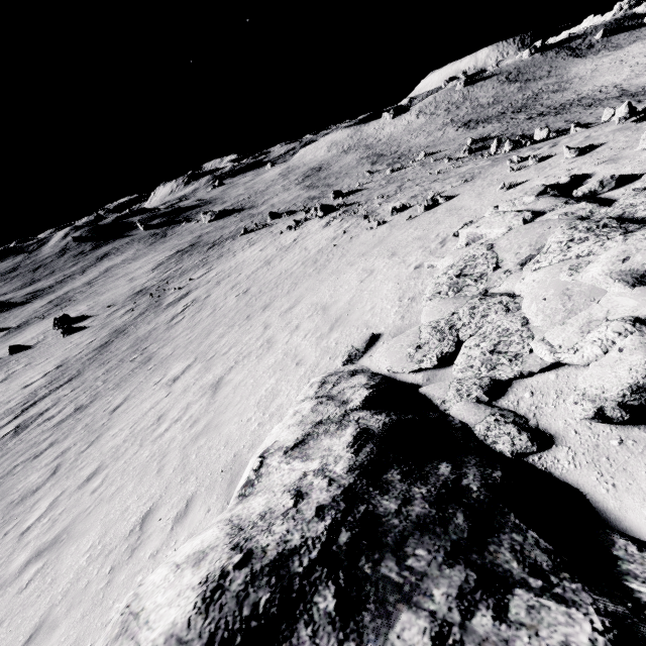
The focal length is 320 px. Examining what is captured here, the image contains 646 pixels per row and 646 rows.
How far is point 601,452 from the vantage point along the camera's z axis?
2988 mm

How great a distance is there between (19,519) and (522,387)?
1323 cm

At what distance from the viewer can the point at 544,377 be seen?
156 inches

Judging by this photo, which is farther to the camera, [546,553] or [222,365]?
[222,365]

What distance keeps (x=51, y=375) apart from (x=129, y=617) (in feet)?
77.7

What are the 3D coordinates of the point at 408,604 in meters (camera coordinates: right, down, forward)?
(0.55, 1.80, 2.07)

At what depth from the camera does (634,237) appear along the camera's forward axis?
13.8 feet

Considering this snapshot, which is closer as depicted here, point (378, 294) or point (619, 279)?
point (619, 279)

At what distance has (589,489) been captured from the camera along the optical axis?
2.82m

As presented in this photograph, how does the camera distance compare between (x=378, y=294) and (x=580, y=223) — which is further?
(x=378, y=294)

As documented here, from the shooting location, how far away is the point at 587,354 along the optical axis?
3.55 metres

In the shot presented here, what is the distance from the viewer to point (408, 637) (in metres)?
1.88

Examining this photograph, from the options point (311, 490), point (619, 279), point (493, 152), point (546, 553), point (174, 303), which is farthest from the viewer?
point (493, 152)

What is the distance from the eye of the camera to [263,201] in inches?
2955

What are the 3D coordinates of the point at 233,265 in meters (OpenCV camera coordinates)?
(-7.70, -4.92, 27.84)

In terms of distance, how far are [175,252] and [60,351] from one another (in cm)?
3157

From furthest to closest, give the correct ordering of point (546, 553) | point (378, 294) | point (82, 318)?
point (82, 318)
point (378, 294)
point (546, 553)

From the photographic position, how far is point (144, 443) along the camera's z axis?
368 inches

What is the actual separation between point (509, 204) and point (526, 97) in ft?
279

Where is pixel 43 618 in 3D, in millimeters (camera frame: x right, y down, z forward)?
(-4999, 5288, 5785)

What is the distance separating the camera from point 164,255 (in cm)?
5375

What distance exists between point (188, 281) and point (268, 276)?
1452 cm

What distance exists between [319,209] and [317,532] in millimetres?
32407
